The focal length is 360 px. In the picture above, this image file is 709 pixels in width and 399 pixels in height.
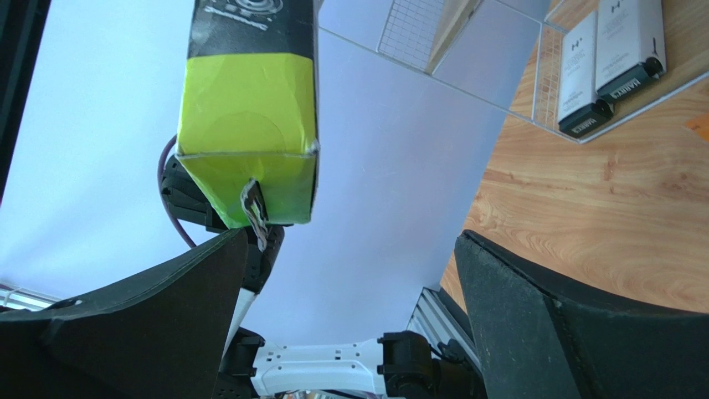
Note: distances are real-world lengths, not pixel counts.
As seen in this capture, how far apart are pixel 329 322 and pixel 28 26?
88.27 inches

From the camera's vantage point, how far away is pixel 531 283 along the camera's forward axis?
89mm

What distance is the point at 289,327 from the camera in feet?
2.758

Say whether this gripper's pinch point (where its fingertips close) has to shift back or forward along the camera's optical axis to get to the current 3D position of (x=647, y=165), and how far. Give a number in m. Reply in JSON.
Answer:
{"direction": "forward", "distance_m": 0.238}

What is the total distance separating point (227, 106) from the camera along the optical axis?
5.35 inches

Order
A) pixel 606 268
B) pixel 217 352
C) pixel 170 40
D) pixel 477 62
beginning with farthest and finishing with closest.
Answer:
1. pixel 477 62
2. pixel 170 40
3. pixel 606 268
4. pixel 217 352

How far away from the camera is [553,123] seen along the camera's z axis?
1.892 ft

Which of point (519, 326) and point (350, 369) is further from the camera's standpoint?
point (350, 369)

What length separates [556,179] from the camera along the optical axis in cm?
52.5

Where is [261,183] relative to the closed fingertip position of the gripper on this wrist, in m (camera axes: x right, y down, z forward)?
(-0.037, -0.024, 0.003)

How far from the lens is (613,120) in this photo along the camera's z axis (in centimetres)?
44.3

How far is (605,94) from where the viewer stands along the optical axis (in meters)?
0.426

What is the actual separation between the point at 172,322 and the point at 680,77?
509mm

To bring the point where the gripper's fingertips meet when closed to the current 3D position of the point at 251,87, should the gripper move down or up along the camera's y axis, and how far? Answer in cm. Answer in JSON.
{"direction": "up", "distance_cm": 6.0}

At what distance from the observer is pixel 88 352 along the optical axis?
63 millimetres

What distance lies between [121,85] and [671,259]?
35.62 inches

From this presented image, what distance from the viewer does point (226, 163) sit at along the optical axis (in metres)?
0.137

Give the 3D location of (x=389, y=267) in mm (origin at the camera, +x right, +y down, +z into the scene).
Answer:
(93, 161, 836)

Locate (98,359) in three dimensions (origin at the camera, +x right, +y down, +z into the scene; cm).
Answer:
(-4.7, 3.0, 6.6)

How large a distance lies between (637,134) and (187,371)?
0.509 metres

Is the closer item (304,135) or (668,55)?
(304,135)

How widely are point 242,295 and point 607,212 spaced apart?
43.7 centimetres

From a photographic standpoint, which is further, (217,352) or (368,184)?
(368,184)

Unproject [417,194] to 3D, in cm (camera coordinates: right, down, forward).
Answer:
(15.3, -0.8, 81.0)

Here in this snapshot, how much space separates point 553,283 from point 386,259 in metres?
0.752

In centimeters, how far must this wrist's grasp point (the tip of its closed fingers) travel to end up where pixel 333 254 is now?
68.1

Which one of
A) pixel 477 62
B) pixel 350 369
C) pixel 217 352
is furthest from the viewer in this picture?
pixel 477 62
